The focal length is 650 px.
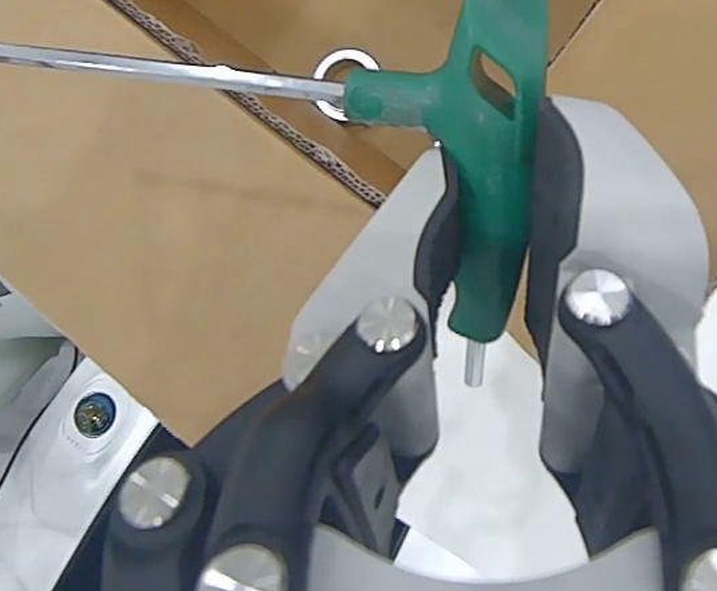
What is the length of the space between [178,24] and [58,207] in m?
0.12

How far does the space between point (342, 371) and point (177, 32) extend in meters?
0.29

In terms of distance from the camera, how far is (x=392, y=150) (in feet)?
1.43

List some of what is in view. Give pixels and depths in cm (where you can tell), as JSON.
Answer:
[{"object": "small metal ring", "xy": [339, 58]}, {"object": "green T-handle hex key", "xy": [499, 103], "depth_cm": 11.4}]

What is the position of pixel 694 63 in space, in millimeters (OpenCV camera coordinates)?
(115, -79, 197)

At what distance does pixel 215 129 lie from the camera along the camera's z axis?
0.971ft

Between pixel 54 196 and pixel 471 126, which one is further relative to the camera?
pixel 54 196

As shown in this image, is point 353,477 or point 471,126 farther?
point 471,126

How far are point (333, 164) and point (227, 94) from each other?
5.9 centimetres

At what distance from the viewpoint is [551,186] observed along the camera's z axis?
0.10 metres

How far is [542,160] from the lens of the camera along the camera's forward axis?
109 millimetres

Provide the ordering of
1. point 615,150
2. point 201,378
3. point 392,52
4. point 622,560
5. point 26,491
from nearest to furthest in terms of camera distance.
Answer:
point 622,560
point 615,150
point 201,378
point 392,52
point 26,491

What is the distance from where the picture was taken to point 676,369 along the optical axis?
0.246 feet

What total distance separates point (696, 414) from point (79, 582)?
0.88 meters

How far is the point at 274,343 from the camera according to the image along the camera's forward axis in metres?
0.28

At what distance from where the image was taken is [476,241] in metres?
0.13

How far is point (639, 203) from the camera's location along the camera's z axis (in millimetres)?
89

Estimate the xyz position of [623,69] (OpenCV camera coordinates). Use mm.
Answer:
(98, -84, 222)
